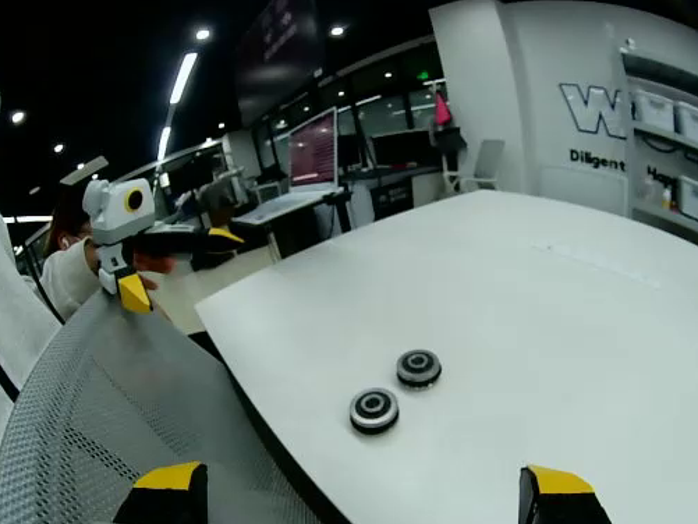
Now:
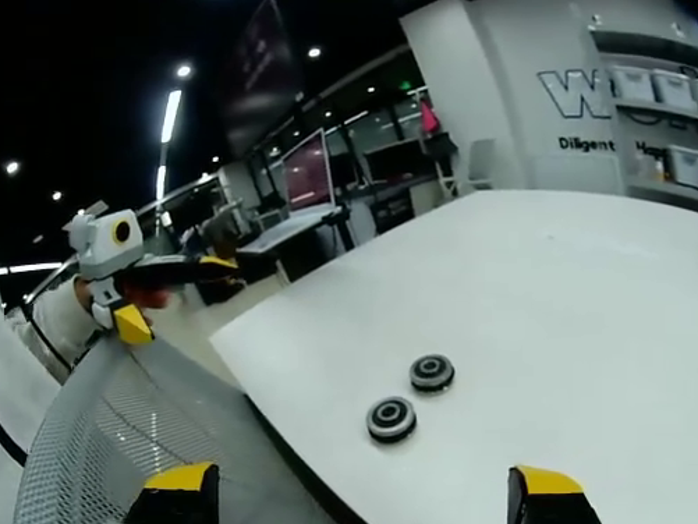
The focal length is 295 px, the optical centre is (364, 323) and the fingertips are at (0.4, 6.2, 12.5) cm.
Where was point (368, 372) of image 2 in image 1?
[352, 360]
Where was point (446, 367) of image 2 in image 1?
[434, 364]
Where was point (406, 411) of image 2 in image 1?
[389, 404]
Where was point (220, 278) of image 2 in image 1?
[227, 250]
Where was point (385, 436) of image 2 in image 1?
[366, 427]
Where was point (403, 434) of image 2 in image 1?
[385, 426]
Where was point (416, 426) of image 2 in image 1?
[398, 420]
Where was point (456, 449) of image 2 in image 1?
[438, 445]
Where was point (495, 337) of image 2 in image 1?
[484, 337]
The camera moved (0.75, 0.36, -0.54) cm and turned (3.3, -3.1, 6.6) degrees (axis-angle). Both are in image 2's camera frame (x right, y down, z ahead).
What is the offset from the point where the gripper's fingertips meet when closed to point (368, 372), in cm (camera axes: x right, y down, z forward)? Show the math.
In image 1: (352, 360)
Lens distortion: small
With the camera's turn undone = (352, 360) rotated by (-3.3, 3.1, -6.6) degrees = (373, 378)
Parallax in y = 378 - 372 = 6 px, too small to triangulate
Depth by eye ≈ 32.4 cm
Right of the camera = (x - centre x) × depth / focal length = (368 - 364) × 32.4 / 295 = 0.4 cm
Down from the camera = (y - centre y) × depth / focal length = (372 - 323) × 32.4 / 295 = 5.4 cm
Offset = (right, down, depth) - fingertips = (0.4, 5.4, 32.4) - (0.4, 6.2, 12.5) = (0.0, -0.8, 19.9) cm
Would closing now pinch that exact spot? no
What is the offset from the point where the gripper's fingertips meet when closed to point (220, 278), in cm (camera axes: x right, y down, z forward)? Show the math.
In image 1: (227, 250)
Lens distortion: too large to triangulate
Depth by eye ≈ 30.3 cm
Right of the camera ≈ -16.3 cm
Down from the camera ≈ -5.1 cm
Offset = (right, down, depth) - fingertips = (-16.3, -5.1, 30.3) - (0.4, 6.2, 12.5) = (-16.7, -11.3, 17.8) cm
Would closing now pinch that exact spot? no
